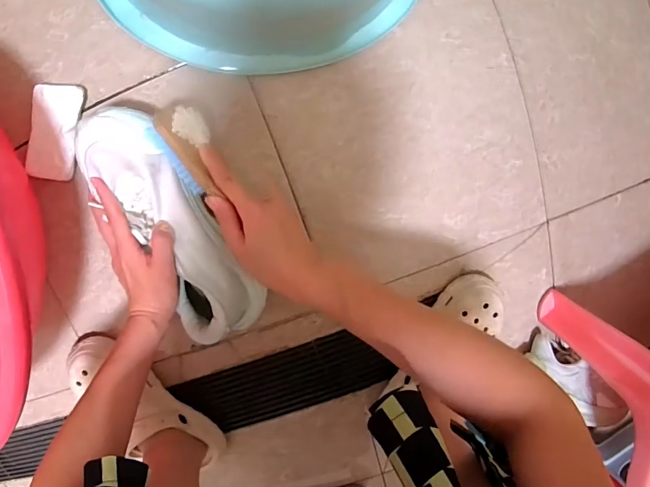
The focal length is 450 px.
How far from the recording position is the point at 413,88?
1.598ft

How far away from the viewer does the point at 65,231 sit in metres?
0.460

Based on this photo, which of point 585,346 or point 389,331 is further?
point 585,346

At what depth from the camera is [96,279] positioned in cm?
48.5

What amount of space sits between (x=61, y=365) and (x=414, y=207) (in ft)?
1.640

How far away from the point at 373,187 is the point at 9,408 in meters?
0.439

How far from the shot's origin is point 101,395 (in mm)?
335

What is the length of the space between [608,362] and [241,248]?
0.477m

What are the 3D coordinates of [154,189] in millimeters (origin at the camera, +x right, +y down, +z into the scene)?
(-159, -53, 402)

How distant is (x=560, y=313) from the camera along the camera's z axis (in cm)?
57.1

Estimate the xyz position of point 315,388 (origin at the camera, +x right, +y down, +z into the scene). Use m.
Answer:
(-0.009, 0.191, 0.575)

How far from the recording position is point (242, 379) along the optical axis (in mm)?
553

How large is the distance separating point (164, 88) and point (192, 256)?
189 mm

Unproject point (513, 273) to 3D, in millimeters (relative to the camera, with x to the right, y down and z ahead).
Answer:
(261, 35, 580)

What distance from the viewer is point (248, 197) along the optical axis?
0.394 m

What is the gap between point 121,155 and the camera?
38.7 cm

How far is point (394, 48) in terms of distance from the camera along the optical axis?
0.468 meters

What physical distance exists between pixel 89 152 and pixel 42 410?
39.0 centimetres

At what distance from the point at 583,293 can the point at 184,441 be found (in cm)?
60.6
